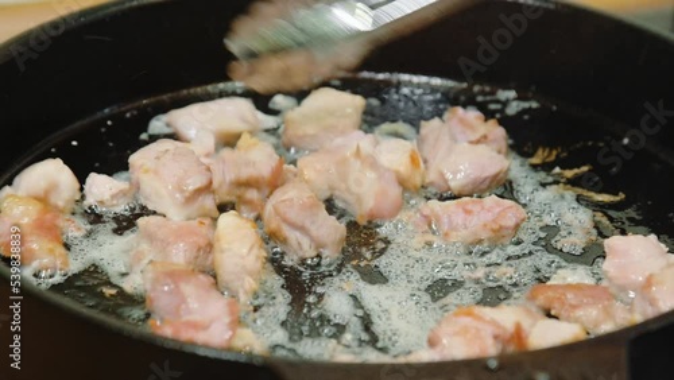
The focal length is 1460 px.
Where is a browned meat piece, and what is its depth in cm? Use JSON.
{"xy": [475, 218], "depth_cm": 57.3}
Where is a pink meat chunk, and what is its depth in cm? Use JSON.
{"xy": [481, 332], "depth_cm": 50.3}
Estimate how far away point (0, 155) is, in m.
0.623
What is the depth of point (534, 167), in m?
0.630
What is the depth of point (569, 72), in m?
0.675
